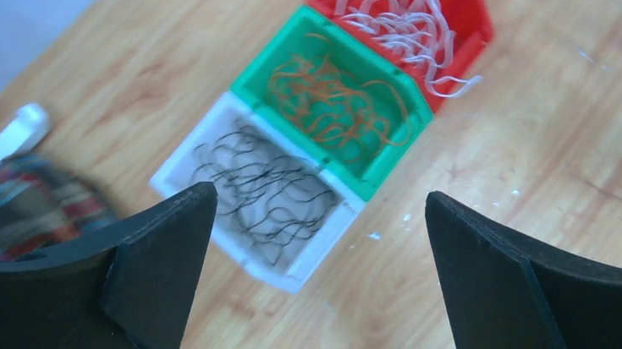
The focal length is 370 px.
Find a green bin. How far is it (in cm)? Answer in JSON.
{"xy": [378, 173], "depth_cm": 38.4}
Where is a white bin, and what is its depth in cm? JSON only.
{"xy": [303, 269], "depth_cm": 37.0}
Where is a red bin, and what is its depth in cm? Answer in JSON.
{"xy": [477, 24], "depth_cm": 39.9}
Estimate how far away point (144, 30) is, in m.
0.475
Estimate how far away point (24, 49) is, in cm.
45.7
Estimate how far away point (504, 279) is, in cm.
8.4
